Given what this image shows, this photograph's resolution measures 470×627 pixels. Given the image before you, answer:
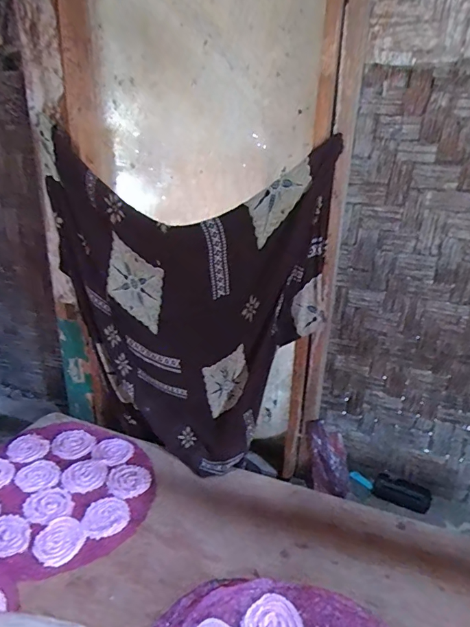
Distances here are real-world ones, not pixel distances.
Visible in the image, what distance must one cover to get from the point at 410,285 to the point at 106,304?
1.913ft

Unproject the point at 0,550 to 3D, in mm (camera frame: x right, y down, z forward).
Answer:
(-350, 353, 628)

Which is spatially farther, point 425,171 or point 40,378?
point 40,378

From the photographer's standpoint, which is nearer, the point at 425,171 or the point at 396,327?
the point at 425,171

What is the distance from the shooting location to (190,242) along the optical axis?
2.406ft

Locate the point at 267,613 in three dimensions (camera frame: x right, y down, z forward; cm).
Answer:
(4.4, 40.4, 56.2)

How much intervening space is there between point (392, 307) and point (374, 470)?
1.254 ft

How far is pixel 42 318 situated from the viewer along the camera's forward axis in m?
1.10

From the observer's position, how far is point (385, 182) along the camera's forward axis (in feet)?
2.37

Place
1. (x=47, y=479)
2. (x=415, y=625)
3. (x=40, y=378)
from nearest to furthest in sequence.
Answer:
(x=415, y=625) < (x=47, y=479) < (x=40, y=378)

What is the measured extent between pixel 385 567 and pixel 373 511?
0.11 m

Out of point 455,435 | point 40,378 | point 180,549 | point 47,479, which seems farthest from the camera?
point 40,378

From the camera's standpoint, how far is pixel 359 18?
59.6 centimetres

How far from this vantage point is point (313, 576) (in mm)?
632

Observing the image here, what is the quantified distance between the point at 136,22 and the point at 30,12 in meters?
0.20

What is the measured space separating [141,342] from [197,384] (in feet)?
0.45

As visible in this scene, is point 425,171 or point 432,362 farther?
point 432,362

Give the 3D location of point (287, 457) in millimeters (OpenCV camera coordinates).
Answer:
(111, 301, 875)

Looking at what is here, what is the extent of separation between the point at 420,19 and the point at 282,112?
23.6 cm

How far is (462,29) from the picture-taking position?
0.62 metres

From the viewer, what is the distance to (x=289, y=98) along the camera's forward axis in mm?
685

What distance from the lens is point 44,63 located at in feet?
2.51

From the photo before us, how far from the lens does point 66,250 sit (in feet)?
2.74
